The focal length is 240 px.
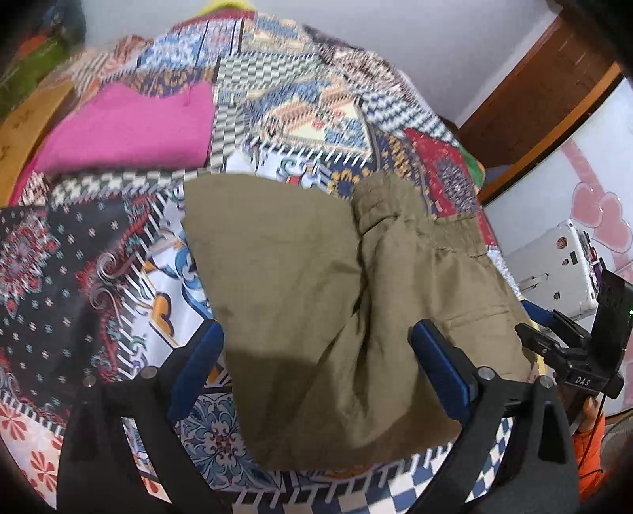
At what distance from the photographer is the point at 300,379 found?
0.356 feet

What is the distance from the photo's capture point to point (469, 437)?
1.52 inches

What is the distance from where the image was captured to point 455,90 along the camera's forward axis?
1471 mm

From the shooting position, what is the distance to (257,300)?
4.89 inches

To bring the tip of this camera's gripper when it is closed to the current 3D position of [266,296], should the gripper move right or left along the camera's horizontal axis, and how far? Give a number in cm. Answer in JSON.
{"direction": "left", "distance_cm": 2.7}

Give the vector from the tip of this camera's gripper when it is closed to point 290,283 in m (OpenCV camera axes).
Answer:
(-0.014, -0.020, 0.001)

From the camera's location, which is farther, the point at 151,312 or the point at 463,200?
the point at 463,200

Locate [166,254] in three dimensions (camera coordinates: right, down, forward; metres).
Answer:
(-0.125, -0.001, 0.174)

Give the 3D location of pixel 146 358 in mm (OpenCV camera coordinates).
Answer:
(-111, 67, 118)

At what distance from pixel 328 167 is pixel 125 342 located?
0.804ft

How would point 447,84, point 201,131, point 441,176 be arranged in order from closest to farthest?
1. point 201,131
2. point 441,176
3. point 447,84

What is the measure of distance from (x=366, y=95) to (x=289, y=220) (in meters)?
0.320

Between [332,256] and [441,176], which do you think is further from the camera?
[441,176]

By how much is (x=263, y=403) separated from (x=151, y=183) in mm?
231

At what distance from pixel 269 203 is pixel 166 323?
0.107 m

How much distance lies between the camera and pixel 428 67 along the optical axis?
1270 millimetres

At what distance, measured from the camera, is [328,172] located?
24.0 cm

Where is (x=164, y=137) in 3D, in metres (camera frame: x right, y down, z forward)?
(-0.164, -0.127, 0.201)

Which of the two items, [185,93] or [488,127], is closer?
[185,93]

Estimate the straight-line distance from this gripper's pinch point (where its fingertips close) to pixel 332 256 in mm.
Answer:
38

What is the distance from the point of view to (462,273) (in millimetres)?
144

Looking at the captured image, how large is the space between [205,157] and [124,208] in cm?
10.9

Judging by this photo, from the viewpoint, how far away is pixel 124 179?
0.617ft

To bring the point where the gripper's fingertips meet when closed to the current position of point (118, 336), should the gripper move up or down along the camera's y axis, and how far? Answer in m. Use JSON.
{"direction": "down", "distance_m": 0.026}

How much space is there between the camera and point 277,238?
143mm

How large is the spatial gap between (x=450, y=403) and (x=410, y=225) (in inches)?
4.33

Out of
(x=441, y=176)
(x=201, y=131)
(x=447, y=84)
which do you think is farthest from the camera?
(x=447, y=84)
